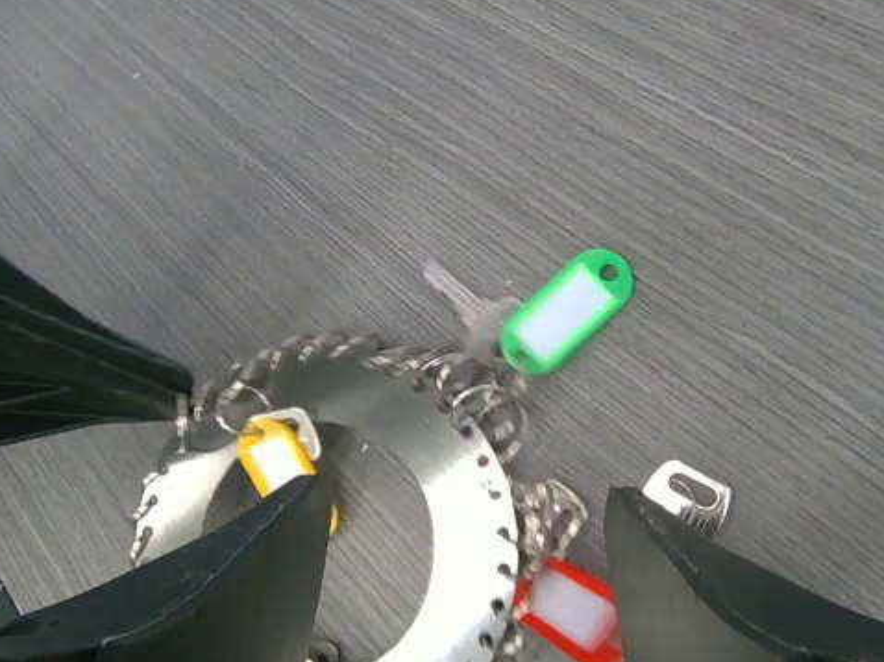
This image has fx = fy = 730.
Q: Tell me if the green-tagged key at x=590, y=287 would slide into a 1 centimeter opening without touching the sides. (yes/no)
A: No
Q: Can you estimate how long the green-tagged key at x=590, y=287 is, in cm? Leave out the unit.
A: 4.8
